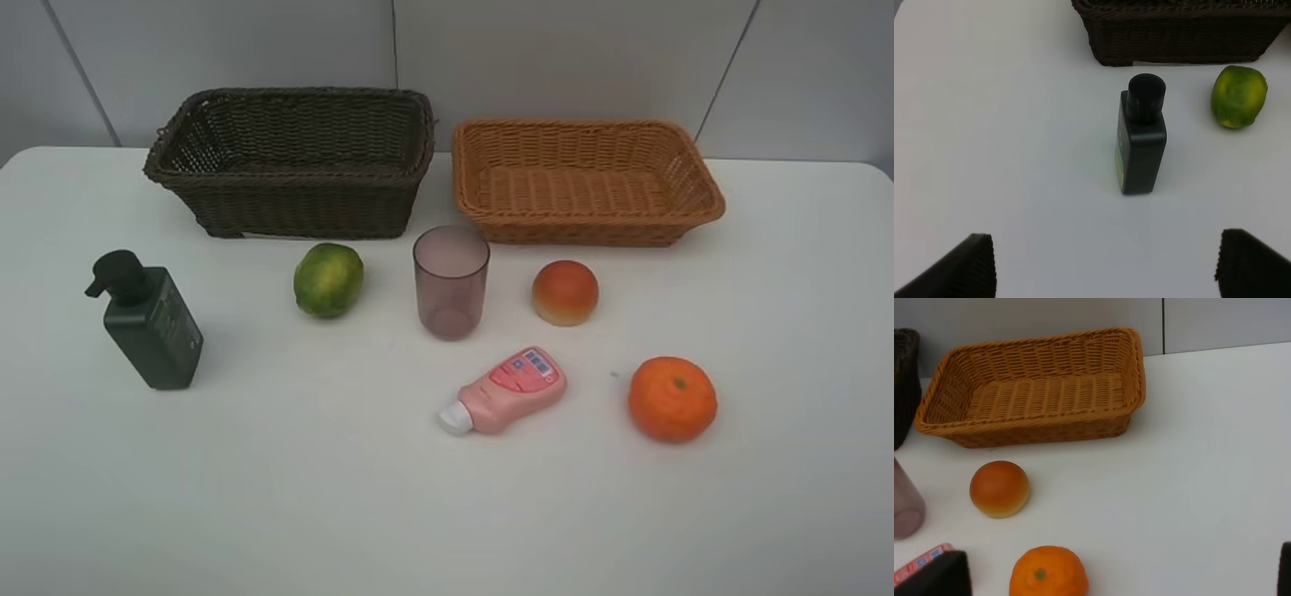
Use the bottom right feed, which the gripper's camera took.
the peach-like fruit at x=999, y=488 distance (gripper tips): 13.9 inches.
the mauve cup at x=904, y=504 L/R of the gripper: Left.
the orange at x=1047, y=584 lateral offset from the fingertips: 2.3 inches left.
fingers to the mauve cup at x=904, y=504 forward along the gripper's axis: 11.9 inches.
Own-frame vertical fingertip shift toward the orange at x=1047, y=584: Down.
